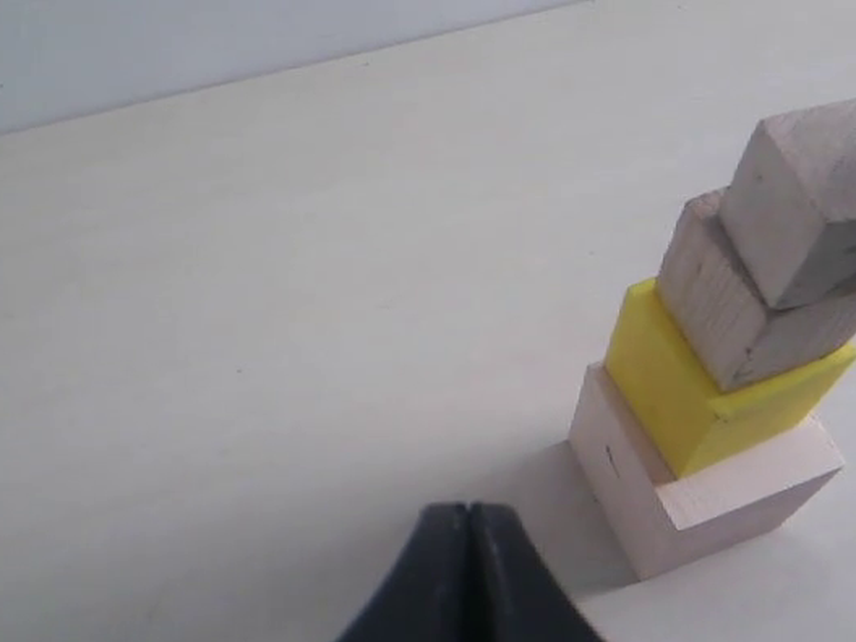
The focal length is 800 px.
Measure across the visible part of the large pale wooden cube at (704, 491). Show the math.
Actual size ≈ 10.0 cm
Opposite edges: (579, 461), (791, 513)
Size in the image = √((791 − 579)² + (513 − 461)²) = 218 px
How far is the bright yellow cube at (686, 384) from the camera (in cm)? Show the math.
Actual size ≈ 8.0 cm
Opposite edges: (606, 358), (799, 421)
Size in the image = √((799 − 606)² + (421 − 358)²) = 203 px
Depth = focal length × actual size ÷ size in the image = 800 × 8.0 ÷ 203 = 31.5 cm
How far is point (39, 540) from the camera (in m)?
0.390
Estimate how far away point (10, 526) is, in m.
0.394
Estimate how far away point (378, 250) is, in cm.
48.6
